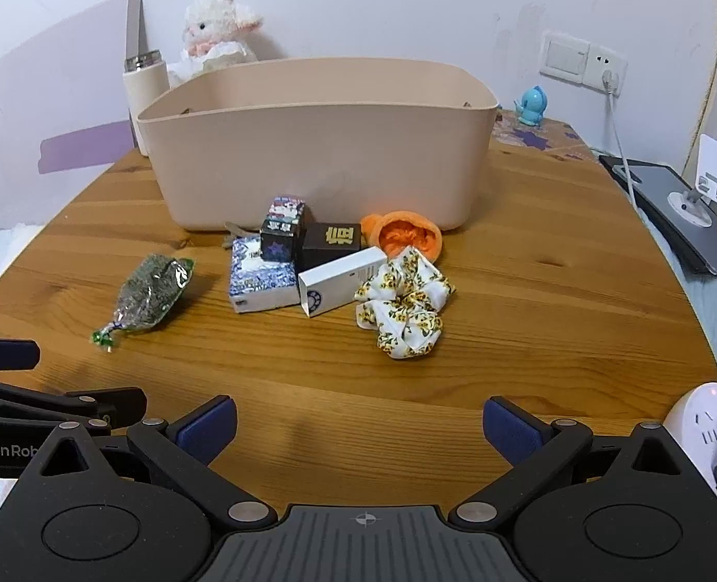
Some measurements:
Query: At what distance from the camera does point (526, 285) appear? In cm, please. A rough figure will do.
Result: Approximately 28 centimeters.
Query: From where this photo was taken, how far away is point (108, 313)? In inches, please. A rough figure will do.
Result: Somewhere near 10 inches.
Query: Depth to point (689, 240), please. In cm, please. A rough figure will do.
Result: 43 centimeters or so.
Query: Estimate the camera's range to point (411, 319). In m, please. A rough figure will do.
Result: Roughly 0.23 meters from the viewpoint.
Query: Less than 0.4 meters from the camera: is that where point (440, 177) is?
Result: yes
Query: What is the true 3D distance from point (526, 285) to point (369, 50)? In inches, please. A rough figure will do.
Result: They're about 22 inches apart.
